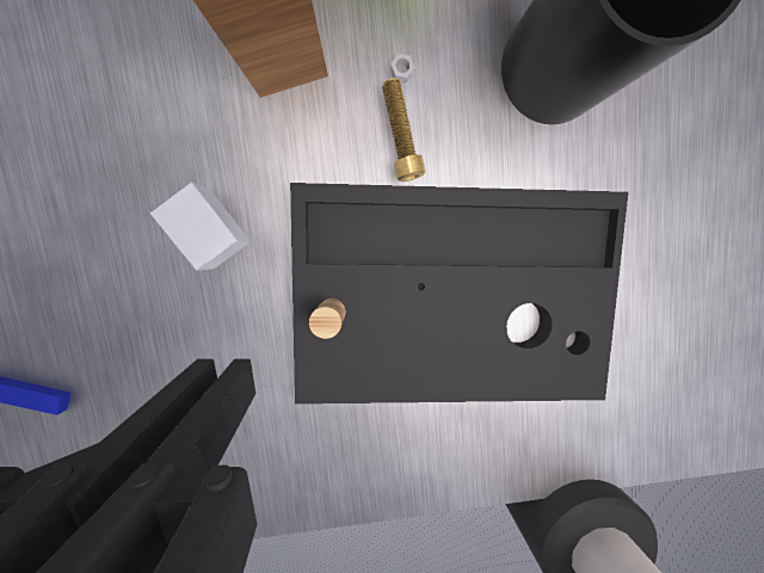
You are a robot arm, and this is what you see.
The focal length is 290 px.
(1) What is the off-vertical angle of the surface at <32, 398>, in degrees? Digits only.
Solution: 89
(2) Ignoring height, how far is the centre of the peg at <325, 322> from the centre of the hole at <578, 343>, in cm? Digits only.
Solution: 16.9
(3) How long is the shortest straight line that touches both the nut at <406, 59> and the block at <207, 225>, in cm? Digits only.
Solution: 13.7
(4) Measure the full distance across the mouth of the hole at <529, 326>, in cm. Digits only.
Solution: 3.1
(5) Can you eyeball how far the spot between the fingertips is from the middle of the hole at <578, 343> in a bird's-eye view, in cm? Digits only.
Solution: 19.6
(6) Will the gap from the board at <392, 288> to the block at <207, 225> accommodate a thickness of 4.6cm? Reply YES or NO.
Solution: NO.
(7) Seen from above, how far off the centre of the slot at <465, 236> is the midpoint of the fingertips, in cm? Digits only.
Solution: 12.7
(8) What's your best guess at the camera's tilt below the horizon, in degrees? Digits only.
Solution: 83
